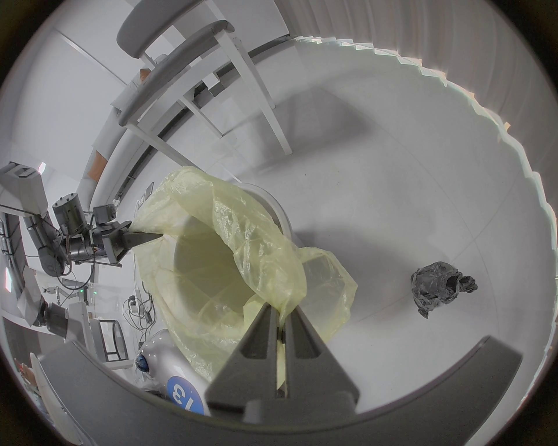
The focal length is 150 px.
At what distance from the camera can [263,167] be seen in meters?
0.544

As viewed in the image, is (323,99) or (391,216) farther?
(323,99)

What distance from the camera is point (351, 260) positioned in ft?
1.129

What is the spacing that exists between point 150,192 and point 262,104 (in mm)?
1204

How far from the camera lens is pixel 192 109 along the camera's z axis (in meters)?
0.560

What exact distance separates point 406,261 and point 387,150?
13.01 inches

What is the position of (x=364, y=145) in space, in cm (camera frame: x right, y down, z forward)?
(27.7, -25.1, 41.1)

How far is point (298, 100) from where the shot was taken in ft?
1.990

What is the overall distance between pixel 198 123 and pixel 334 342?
154.2 centimetres

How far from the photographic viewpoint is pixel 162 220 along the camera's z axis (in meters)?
0.179

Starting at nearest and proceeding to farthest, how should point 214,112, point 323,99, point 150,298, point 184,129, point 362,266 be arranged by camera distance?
point 362,266
point 323,99
point 150,298
point 214,112
point 184,129

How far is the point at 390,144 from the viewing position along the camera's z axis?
376 millimetres

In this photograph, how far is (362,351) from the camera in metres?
0.266

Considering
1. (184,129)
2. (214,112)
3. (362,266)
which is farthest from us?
(184,129)

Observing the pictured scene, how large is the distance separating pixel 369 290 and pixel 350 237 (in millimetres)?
139

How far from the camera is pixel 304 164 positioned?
0.476 metres

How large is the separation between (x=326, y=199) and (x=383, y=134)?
1.047ft

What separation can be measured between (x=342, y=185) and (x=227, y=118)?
852 mm

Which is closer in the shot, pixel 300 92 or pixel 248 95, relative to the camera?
pixel 300 92

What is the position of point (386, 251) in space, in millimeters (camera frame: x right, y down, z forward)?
(263, 68, 315)

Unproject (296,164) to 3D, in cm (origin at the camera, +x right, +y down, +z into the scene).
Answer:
(6.2, -19.8, 48.9)

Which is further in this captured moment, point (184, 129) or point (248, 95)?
point (184, 129)

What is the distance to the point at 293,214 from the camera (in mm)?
442
